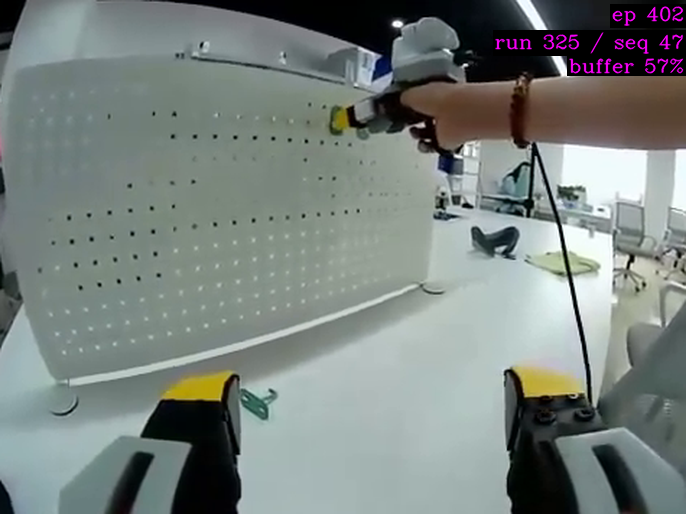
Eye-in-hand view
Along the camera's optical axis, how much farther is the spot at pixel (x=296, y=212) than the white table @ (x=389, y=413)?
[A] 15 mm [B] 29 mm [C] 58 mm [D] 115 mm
D
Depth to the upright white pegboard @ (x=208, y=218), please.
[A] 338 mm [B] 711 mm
A
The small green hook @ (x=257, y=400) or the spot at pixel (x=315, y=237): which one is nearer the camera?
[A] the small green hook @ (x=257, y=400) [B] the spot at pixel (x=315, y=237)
A
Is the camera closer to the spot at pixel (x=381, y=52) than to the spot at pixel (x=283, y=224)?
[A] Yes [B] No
B
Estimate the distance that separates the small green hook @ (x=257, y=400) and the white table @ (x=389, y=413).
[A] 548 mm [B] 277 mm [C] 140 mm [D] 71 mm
C
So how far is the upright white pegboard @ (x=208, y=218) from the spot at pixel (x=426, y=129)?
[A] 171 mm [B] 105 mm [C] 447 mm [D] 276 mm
D
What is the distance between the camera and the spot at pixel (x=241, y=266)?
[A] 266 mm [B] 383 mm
B
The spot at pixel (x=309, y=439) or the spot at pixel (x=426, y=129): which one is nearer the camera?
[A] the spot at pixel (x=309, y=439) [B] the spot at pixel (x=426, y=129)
A
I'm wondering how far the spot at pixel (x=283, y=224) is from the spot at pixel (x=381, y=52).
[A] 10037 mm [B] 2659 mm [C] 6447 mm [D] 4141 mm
D
